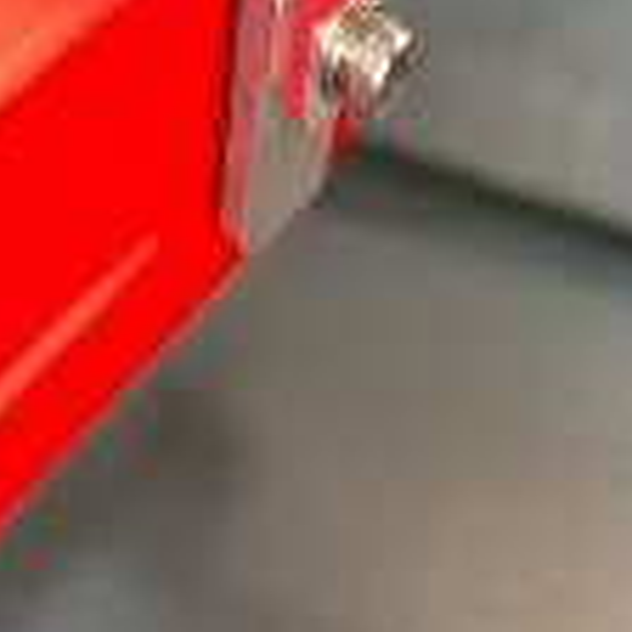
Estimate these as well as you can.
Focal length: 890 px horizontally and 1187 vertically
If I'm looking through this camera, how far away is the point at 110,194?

The camera is separated from the point at 110,194 by 126 millimetres.

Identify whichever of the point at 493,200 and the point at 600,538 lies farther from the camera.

Of the pair the point at 493,200 and the point at 600,538, the one farther out is the point at 493,200.

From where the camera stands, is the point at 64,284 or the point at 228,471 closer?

Of the point at 64,284 and the point at 228,471, the lower depth value goes to the point at 64,284.

